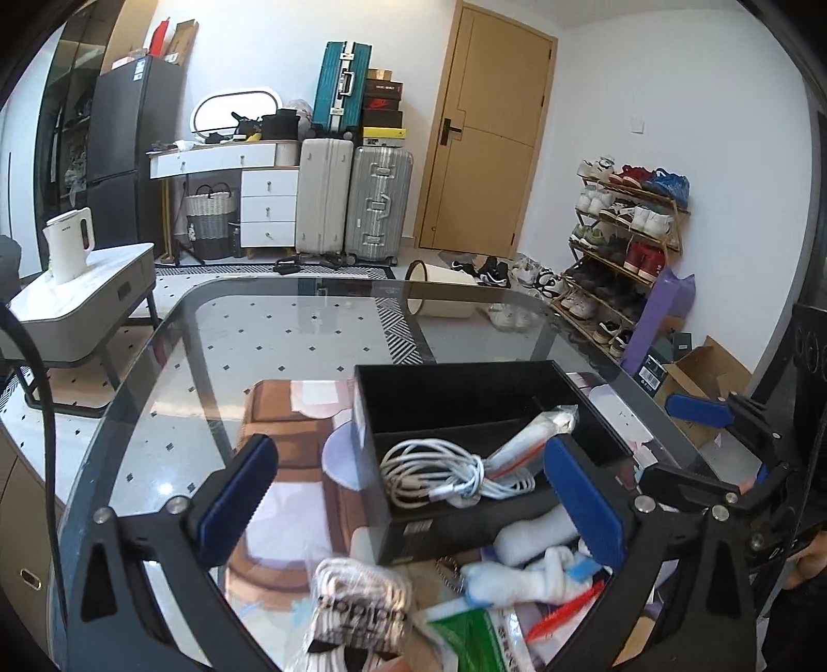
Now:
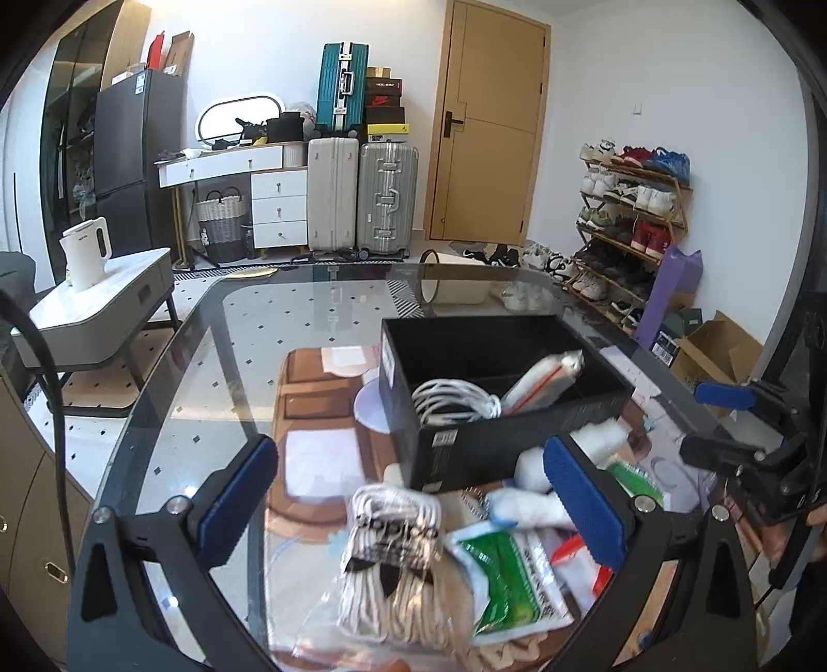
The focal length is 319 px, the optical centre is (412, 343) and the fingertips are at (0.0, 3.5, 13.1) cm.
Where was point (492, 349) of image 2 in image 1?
[478, 392]
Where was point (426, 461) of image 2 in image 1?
[397, 540]
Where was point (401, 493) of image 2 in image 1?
[368, 570]
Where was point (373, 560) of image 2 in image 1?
[337, 642]
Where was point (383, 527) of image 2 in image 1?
[347, 609]
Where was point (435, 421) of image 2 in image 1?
[410, 482]
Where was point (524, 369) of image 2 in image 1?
[513, 425]
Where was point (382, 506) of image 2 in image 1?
[347, 585]
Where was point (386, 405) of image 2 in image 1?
[357, 457]
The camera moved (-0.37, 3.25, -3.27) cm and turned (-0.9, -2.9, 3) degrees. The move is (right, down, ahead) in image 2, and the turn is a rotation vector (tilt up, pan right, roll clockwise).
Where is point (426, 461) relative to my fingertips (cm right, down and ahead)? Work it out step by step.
Same point in image 1: (397, 540)
Lens distortion: too large to triangulate
Estimated depth ~ 17.3 cm
Right of the camera ~ 0.8 cm
Down from the camera ~ 6.7 cm
Offset = (right, down, depth) - fingertips = (0.8, 6.7, 17.3) - (0.0, 3.5, 13.1) = (0.8, 3.2, 4.2) cm
If I closed now, would that point be between the fingertips? no
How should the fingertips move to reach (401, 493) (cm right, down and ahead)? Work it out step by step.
Same point in image 1: (368, 570)
Lens distortion: too large to triangulate
Estimated depth ~ 17.2 cm
Right of the camera ~ -0.6 cm
Down from the camera ~ 8.8 cm
Offset = (right, down, depth) - fingertips = (-0.6, 8.8, 17.2) - (0.0, 3.5, 13.1) = (-0.6, 5.3, 4.1) cm
If I closed now, would that point be between the fingertips? no
